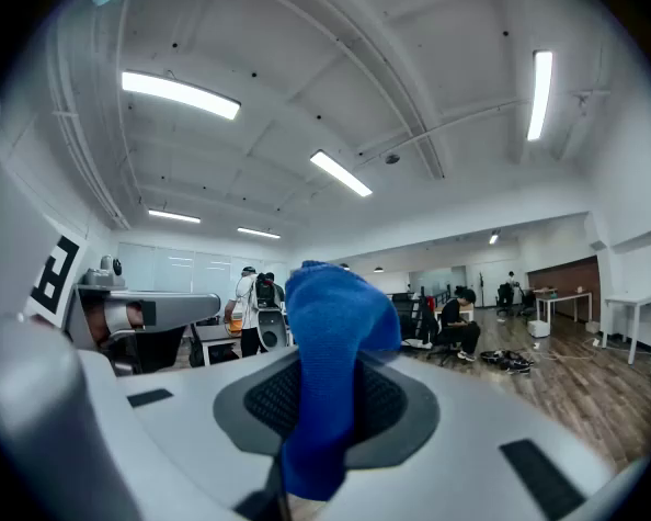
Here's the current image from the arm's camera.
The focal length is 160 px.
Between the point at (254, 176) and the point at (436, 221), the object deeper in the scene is the point at (254, 176).
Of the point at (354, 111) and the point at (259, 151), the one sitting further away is the point at (259, 151).
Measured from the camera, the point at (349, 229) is 4.39 m away.
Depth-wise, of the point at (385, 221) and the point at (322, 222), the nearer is the point at (385, 221).
